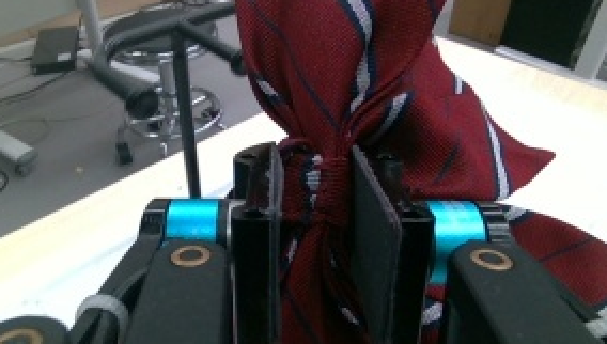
Q: Can you tell how far point (535, 114) is from the camera (millimetres)?
A: about 521 millimetres
Q: Range to point (161, 330) (millimetres)?
A: about 54 millimetres
Q: So how far away from us is point (543, 56) in this picture (millimetres)?
A: about 2033 millimetres
Q: Which sits in front relative to the camera, point (599, 33) or point (50, 253)?
A: point (50, 253)
Q: Report the depth value at point (283, 18). Give it in millimetres.
A: about 98 millimetres
Q: What distance separates point (135, 208) from the camera (millimetres)?
A: about 394 millimetres
